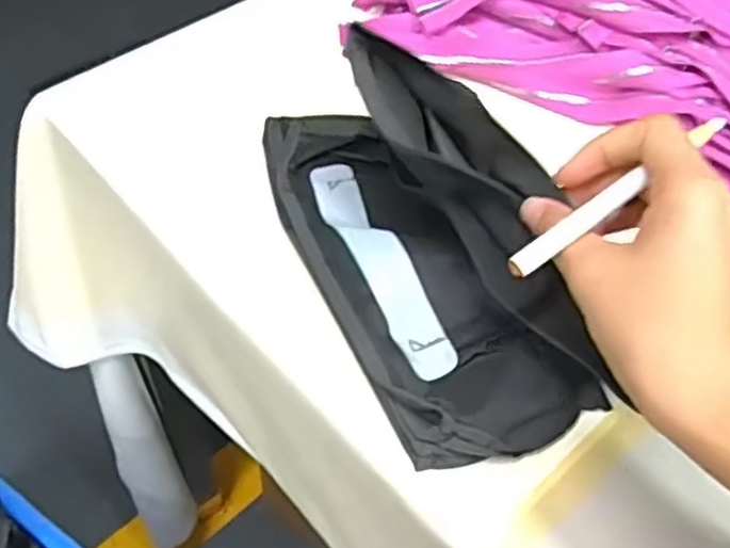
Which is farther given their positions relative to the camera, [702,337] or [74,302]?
[74,302]

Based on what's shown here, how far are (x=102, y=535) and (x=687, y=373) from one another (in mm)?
1050

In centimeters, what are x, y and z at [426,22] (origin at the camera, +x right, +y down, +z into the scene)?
(4.3, -17.6, 53.8)

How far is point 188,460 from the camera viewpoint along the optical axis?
1102 mm

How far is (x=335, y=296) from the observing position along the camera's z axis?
407 mm

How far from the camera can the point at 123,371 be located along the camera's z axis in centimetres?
75.9

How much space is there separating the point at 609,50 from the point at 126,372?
0.532 metres

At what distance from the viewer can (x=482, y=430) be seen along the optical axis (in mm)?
368

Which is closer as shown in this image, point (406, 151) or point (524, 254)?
point (524, 254)

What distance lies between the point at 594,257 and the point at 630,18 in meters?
0.293

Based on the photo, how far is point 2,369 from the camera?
6.222ft

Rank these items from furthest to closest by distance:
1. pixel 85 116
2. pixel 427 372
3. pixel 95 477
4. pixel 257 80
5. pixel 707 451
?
pixel 95 477 > pixel 257 80 > pixel 85 116 > pixel 427 372 > pixel 707 451

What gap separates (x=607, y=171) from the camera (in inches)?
12.72

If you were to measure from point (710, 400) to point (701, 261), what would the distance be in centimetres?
4.9

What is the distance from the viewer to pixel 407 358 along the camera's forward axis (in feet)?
1.282

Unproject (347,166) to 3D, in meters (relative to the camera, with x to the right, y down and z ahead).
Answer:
(-0.011, -0.066, 0.475)

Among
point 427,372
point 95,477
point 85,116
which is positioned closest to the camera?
point 427,372

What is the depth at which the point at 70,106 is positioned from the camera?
51.8cm

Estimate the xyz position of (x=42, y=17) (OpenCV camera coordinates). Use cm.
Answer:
(-87.5, -69.5, 208.0)

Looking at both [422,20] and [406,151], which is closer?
[406,151]

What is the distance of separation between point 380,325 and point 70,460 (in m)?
0.871

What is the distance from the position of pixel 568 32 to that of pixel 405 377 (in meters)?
0.289

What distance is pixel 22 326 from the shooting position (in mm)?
699
